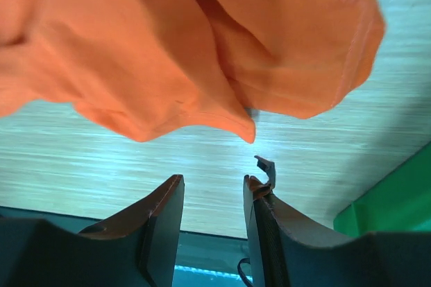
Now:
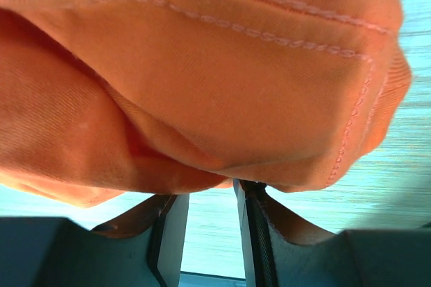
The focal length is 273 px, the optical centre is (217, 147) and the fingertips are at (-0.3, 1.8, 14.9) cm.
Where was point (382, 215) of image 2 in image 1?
[369, 156]
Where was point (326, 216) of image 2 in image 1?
[326, 158]
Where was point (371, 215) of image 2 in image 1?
[361, 156]
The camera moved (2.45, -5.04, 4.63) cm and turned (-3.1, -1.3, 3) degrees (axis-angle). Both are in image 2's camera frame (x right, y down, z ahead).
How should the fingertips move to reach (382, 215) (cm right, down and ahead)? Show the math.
Match in image 1: (369, 156)
Lens distortion: small
Corrected for the turn = (369, 156) rotated by (3.1, 1.3, -3) degrees = (377, 133)
Shift in y = 133 − 215 = -82 px
Pixels from centre = 133 − 147 = -14 px
Depth = (focal length × move down − pixels from centre × move ahead) / shift = (273 × (-5.04) − (-14) × 4.63) / (-82) = (-1375.92 − (-64.82)) / (-82) = -1311.1 / (-82) = 16.0 cm
Right of the camera = (x − centre x) × depth / focal length = (382 − 217) × 16.0 / 273 = 9.7 cm
Down from the camera = (y − centre y) × depth / focal length = (215 − 147) × 16.0 / 273 = 4.0 cm
From the fingertips = (right, down, depth) − fingertips = (9.7, 4.0, 16.0) − (-0.3, 1.8, 14.9) = (10.0, 2.2, 1.1) cm
Would the fingertips close on that exact spot? no
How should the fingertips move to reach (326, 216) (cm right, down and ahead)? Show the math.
Match in image 1: (326, 158)
Lens distortion: small
Corrected for the turn = (326, 158) rotated by (3.1, 1.3, -3) degrees = (333, 137)
Shift in y = 137 − 216 = -79 px
Pixels from centre = 137 − 147 = -10 px
Depth = (focal length × move down − pixels from centre × move ahead) / shift = (273 × (-5.04) − (-10) × 4.63) / (-79) = (-1375.92 − (-46.3)) / (-79) = -1329.62 / (-79) = 16.8 cm
Right of the camera = (x − centre x) × depth / focal length = (326 − 217) × 16.8 / 273 = 6.7 cm
Down from the camera = (y − centre y) × depth / focal length = (216 − 147) × 16.8 / 273 = 4.2 cm
From the fingertips = (right, down, depth) − fingertips = (6.7, 4.2, 16.8) − (-0.3, 1.8, 14.9) = (7.0, 2.4, 1.9) cm
Would the fingertips close on that exact spot? no
